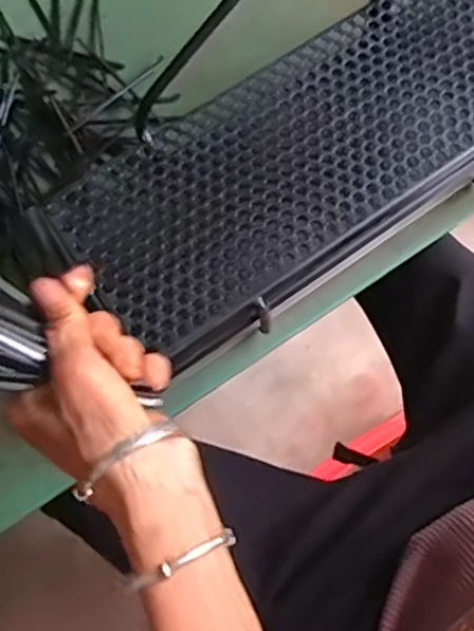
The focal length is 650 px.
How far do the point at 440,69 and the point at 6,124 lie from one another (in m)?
0.379

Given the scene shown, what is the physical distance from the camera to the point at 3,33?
59.0 centimetres

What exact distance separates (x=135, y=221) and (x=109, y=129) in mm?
79

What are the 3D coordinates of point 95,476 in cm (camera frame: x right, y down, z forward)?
(-6.4, 7.4, 31.4)

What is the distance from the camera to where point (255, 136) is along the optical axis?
57.4 centimetres

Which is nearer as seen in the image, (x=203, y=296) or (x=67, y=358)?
(x=67, y=358)

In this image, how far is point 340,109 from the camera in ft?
1.848

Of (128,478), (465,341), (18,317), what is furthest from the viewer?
(465,341)

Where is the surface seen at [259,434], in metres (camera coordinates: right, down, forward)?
(0.040, 0.193, 1.061)

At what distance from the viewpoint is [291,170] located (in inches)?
22.29

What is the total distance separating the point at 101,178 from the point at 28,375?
10.80 inches

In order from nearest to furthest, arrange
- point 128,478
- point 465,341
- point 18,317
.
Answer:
point 128,478 → point 18,317 → point 465,341

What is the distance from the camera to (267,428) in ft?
3.502

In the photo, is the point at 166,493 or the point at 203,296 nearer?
the point at 166,493

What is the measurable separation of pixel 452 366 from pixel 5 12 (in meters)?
0.501

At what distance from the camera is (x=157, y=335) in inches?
20.95

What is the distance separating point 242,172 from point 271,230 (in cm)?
6.1

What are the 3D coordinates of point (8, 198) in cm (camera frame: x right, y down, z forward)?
(-17.5, -9.2, 52.7)

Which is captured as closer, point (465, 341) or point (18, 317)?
point (18, 317)

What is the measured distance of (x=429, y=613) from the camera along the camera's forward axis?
15.38 inches

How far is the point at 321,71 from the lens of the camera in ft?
1.889

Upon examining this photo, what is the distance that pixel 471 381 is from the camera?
52.4 centimetres

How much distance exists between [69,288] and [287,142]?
0.287 metres
